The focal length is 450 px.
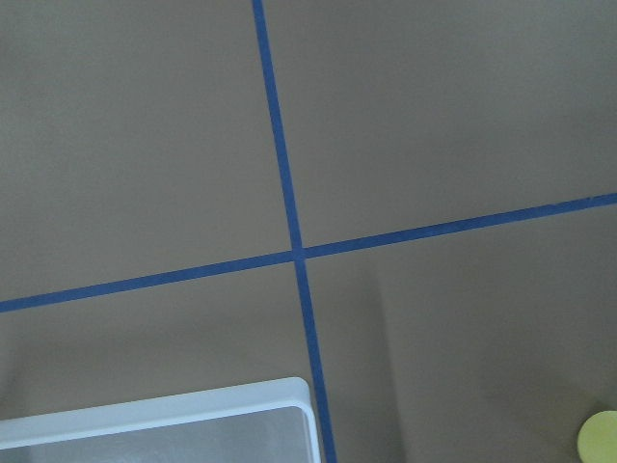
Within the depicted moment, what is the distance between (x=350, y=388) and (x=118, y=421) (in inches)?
7.49

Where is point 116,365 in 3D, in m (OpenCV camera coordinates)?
(-0.175, 0.119, 0.407)

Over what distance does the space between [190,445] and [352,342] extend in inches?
6.71

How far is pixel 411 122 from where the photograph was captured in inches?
16.23

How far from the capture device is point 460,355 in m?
0.397

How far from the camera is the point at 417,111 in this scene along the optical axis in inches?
16.24

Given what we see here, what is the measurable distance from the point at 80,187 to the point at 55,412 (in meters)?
0.207

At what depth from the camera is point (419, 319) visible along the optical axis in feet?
1.314

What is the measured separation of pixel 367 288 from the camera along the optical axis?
15.90 inches

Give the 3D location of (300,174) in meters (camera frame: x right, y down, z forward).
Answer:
(-0.008, -0.055, 0.413)

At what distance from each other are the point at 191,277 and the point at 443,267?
0.751ft

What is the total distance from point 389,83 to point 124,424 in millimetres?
354

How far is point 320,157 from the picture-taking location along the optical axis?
0.413m

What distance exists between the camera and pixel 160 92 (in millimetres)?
422

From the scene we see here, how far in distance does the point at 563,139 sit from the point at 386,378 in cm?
26.9

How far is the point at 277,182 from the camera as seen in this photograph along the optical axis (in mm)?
413

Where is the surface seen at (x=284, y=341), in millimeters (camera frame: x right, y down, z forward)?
(-22, 97, 404)

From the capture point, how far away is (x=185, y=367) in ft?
1.330
